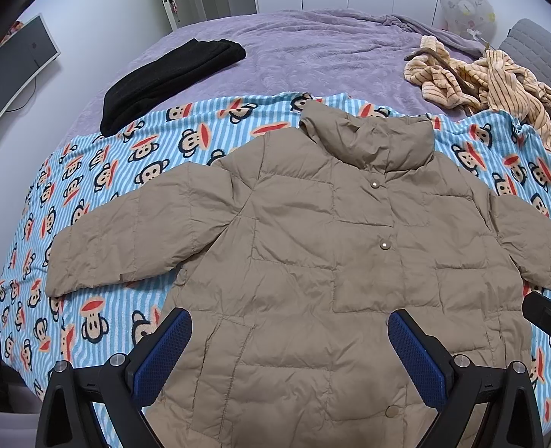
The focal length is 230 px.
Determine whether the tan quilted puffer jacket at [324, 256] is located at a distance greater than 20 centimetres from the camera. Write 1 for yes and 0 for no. 1
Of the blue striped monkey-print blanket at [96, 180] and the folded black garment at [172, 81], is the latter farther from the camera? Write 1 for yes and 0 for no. 1
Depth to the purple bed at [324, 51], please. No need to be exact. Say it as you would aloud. Fifty-nine centimetres.
